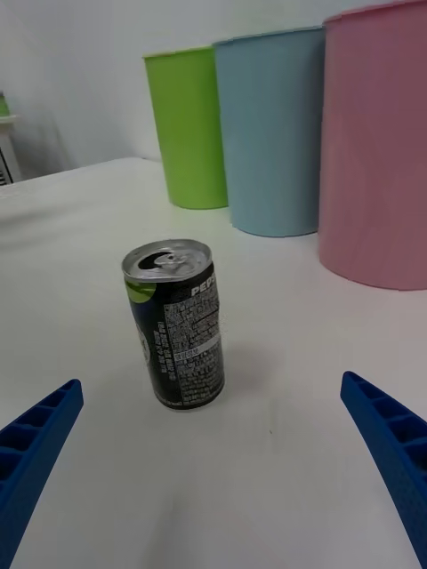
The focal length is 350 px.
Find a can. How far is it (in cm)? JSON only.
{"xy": [173, 300], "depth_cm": 18.9}
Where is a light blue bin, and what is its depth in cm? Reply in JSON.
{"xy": [271, 101], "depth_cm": 37.0}
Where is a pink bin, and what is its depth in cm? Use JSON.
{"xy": [374, 176], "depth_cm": 29.2}
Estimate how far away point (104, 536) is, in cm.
17.3
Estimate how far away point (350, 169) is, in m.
0.30
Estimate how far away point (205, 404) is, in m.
0.24
